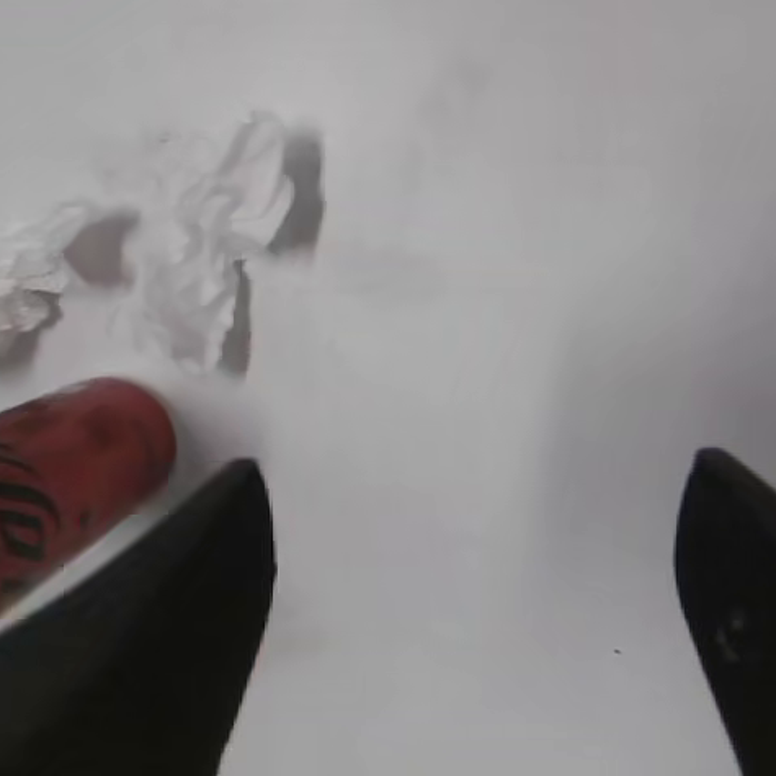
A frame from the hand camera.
Operator: How far forward along the tool axis does the red can near (x=59, y=466) sit relative to the gripper's fingertips?
Robot: 117 mm ahead.
Operator: quick check: the red can near (x=59, y=466) left or right of the tool tip
Robot: Left for the red can near (x=59, y=466).
